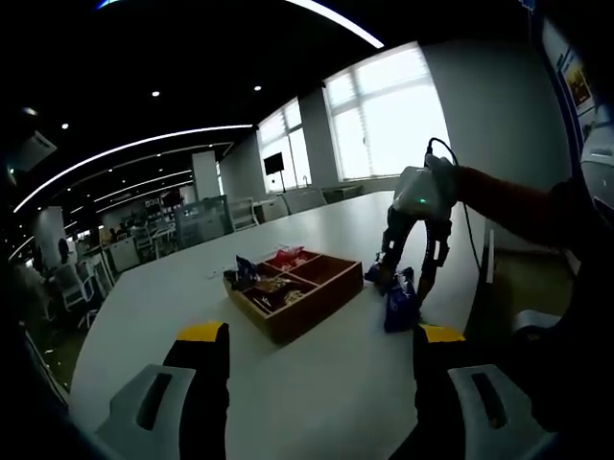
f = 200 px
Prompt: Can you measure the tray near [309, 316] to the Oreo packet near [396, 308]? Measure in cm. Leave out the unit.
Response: 12.9

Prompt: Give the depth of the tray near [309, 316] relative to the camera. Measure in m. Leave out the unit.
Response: 0.285

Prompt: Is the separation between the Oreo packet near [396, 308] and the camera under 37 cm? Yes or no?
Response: Yes

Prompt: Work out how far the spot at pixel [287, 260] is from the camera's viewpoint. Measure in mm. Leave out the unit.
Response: 438

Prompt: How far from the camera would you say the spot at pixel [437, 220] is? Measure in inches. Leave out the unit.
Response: 9.1

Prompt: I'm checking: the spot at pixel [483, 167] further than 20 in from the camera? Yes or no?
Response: Yes

